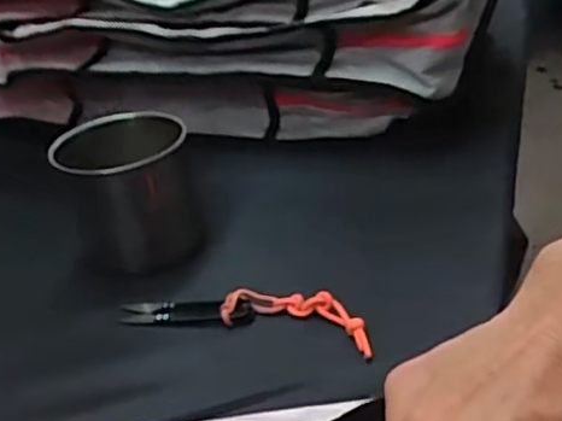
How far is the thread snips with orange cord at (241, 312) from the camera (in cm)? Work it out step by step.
Opposite edges: (123, 306), (370, 344)
Actual size ≈ 17.1 cm
Size in the image = √((370 − 123)² + (344 − 306)²) = 250 px
Focal length ≈ 730 px
Distance from the camera = focal length × actual size ÷ size in the image = 730 × 17.1 ÷ 250 = 49.9 cm
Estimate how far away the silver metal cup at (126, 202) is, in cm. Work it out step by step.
Opposite edges: (130, 111), (129, 273)
Actual size ≈ 13.0 cm
Size in the image = √((130 − 129)² + (273 − 111)²) = 162 px
Distance from the camera = focal length × actual size ÷ size in the image = 730 × 13.0 ÷ 162 = 58.6 cm
